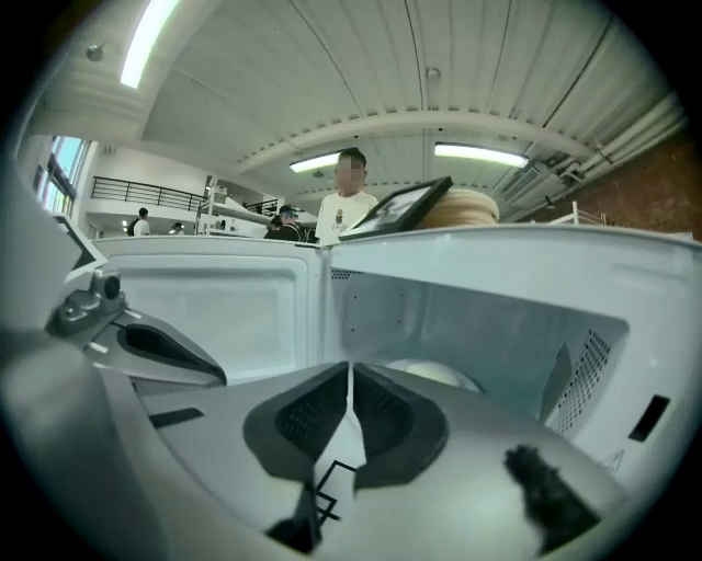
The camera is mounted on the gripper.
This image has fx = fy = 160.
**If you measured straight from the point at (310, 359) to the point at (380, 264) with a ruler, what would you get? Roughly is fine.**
0.2 m

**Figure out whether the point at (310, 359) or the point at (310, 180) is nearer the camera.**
the point at (310, 359)

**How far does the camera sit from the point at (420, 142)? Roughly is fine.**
1.9 m

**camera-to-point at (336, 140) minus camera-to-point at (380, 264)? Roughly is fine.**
1.8 m

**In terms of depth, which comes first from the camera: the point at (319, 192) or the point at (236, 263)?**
the point at (236, 263)

